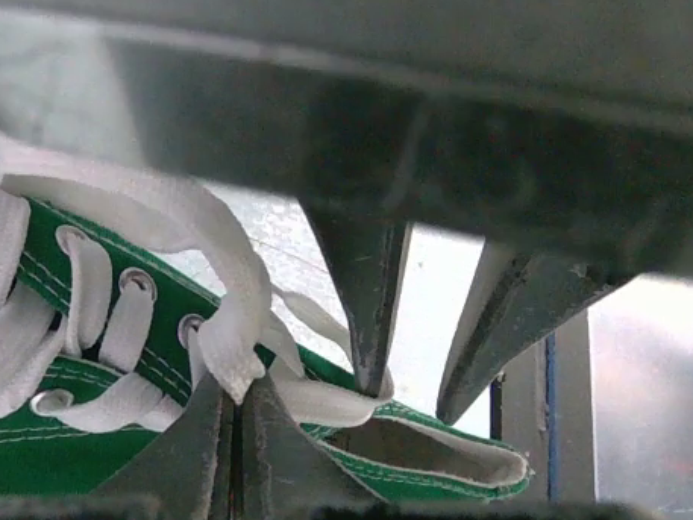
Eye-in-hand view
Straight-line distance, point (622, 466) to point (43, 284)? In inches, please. It comes to 18.4 in.
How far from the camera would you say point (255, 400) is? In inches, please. 4.5 in.
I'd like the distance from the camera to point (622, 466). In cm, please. Around 48.9 cm.
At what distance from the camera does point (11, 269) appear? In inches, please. 4.8 in or so.
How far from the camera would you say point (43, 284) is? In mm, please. 126 mm.
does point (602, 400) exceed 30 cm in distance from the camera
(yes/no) yes
